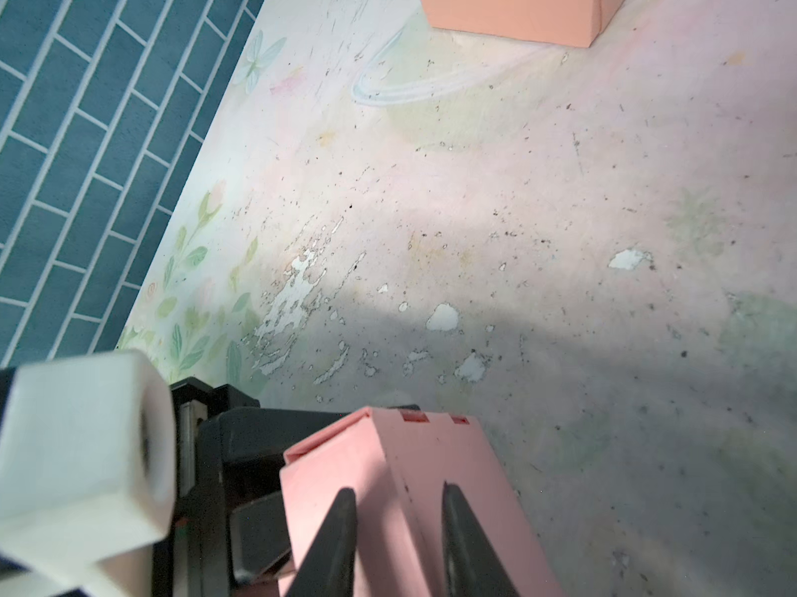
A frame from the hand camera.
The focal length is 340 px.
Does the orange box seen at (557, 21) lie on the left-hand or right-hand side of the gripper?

Should be right.

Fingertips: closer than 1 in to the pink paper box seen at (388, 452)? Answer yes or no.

Yes.

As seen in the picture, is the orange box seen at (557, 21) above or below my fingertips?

In the picture, the orange box seen at (557, 21) is above the fingertips.

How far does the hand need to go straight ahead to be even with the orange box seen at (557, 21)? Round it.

About 20 cm.

